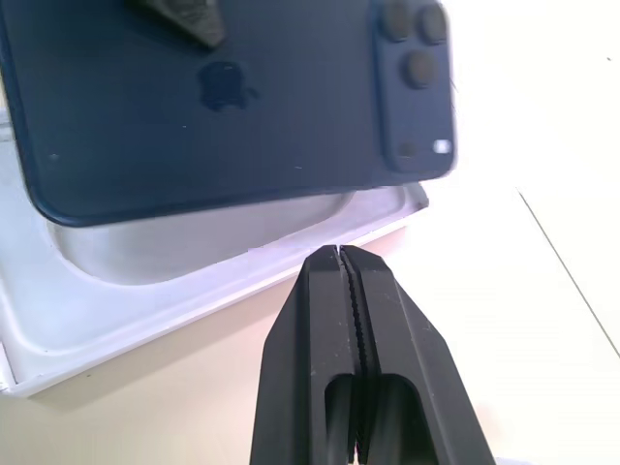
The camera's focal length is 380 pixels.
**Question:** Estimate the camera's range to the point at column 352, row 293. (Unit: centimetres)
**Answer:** 7.4 centimetres.

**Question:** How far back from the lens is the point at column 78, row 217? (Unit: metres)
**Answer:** 0.097 metres.

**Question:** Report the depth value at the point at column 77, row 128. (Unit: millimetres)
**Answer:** 96 millimetres.

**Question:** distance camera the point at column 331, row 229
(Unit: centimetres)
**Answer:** 18.1 centimetres.

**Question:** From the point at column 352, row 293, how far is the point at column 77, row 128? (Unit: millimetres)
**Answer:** 80 millimetres.

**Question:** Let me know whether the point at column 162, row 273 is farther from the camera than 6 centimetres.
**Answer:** Yes.

